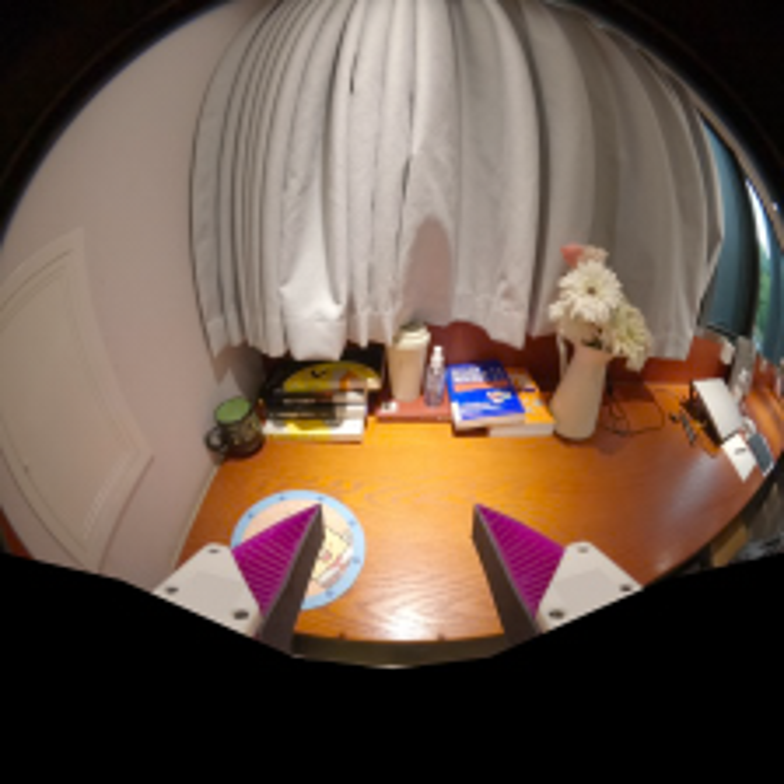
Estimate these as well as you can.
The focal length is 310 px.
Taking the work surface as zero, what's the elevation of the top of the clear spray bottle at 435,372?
Its top is 14.1 cm up.
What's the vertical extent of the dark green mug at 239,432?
It stands 9.9 cm high.
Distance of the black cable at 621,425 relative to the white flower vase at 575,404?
It comes to 20.6 cm.
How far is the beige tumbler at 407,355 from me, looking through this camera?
Close to 59.7 cm.
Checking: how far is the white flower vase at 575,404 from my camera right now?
Maybe 55.0 cm.
